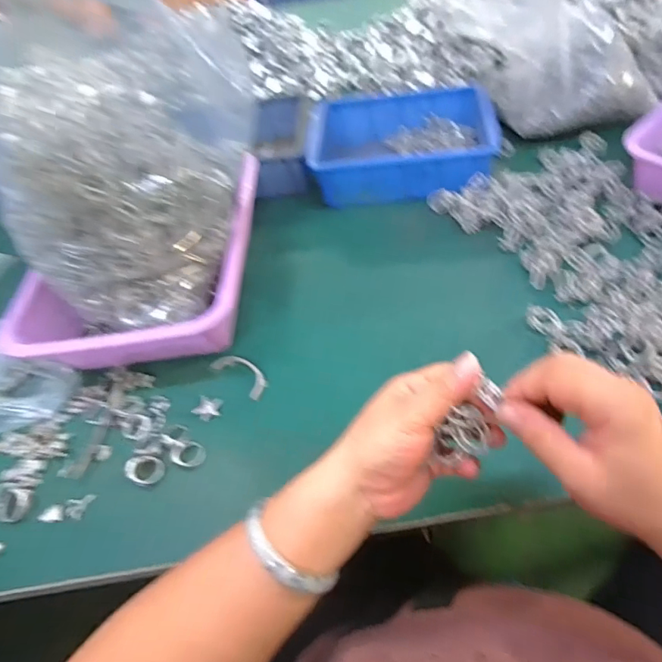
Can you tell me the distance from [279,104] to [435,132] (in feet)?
0.814

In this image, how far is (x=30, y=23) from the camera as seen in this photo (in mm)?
1096

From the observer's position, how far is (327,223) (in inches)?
24.51

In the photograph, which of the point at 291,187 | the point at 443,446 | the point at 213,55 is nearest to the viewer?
the point at 443,446

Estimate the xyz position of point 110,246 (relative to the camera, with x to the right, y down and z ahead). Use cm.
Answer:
(-18.8, -7.5, 42.8)

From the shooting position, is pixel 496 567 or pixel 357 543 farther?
pixel 496 567

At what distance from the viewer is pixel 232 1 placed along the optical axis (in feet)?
2.911

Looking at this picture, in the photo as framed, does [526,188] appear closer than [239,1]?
Yes

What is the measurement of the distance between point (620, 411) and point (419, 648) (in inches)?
6.77

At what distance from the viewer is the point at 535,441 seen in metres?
0.243

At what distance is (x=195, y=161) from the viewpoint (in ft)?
1.408

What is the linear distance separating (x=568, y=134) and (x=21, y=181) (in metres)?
0.623

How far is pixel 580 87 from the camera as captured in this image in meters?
0.565

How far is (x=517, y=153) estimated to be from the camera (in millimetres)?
606

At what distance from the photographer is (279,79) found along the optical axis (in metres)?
0.821

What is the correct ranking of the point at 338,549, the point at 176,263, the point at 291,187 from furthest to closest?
1. the point at 291,187
2. the point at 176,263
3. the point at 338,549

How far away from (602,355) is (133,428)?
0.451m

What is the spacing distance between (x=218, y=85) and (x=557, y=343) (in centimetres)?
72.6

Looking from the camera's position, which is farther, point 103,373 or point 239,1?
point 239,1

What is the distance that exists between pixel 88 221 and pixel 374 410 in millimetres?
297

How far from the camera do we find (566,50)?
56.0 centimetres

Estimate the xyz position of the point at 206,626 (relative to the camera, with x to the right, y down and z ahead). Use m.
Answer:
(-0.068, 0.167, 0.281)

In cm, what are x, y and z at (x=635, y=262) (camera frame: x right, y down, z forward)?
(32.7, -7.4, 44.7)
